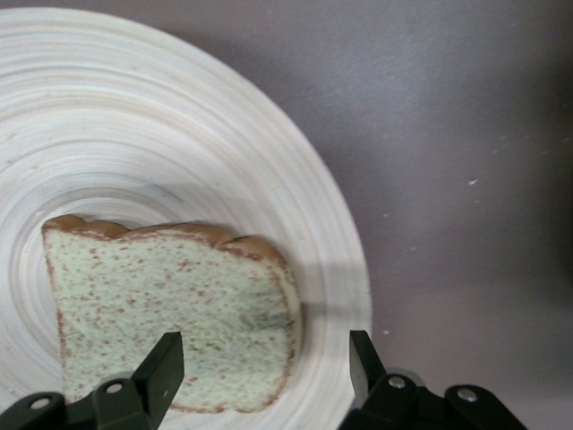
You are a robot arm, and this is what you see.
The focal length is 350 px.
Report the 3D vector pointing from the gripper's fingertips to the bread. Axes: x forward, y right, z down. Units: inches.
(0.8, -3.0, -0.9)
